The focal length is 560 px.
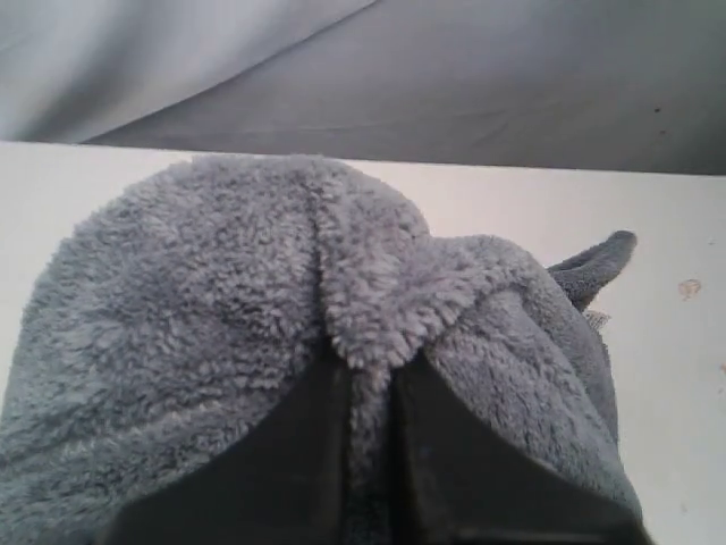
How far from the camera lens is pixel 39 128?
1.101 metres

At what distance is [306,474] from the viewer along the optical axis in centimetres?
6.5

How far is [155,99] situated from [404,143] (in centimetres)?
43.8

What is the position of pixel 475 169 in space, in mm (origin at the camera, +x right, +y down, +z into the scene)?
(112, -79, 552)

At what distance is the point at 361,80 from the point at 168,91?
0.343 metres

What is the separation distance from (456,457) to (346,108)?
33.53 inches

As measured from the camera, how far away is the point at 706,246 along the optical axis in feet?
1.467

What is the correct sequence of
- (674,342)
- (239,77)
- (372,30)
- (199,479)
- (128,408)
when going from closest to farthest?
1. (199,479)
2. (128,408)
3. (674,342)
4. (372,30)
5. (239,77)

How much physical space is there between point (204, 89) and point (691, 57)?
707 mm

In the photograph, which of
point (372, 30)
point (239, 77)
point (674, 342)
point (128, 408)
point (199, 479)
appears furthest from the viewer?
point (239, 77)

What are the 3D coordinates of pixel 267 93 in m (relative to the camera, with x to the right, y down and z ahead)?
(-0.153, -0.250, 0.899)

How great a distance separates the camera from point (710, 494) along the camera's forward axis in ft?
1.047

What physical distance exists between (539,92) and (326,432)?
79.9 centimetres

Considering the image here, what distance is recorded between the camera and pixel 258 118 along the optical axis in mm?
943

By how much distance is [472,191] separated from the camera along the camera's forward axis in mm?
530

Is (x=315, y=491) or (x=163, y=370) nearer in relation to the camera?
(x=315, y=491)

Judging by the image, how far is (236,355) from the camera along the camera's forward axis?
9.0cm

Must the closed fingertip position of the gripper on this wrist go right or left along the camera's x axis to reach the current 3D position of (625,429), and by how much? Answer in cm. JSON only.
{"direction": "right", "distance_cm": 16.2}

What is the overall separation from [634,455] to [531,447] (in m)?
0.294

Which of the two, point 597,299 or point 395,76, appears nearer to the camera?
point 597,299

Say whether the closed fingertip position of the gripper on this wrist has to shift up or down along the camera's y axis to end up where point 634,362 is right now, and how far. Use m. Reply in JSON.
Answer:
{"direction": "down", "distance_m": 0.043}

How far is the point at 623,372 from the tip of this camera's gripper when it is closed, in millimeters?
315

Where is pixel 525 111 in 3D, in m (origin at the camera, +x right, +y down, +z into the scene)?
(0.238, -0.201, 0.819)

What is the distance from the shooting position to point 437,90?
825mm

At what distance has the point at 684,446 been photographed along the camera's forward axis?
1.114ft

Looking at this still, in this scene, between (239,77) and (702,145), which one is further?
(239,77)

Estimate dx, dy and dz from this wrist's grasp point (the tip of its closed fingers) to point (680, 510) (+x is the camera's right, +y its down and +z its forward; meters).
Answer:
(0.176, 0.112, 0.195)
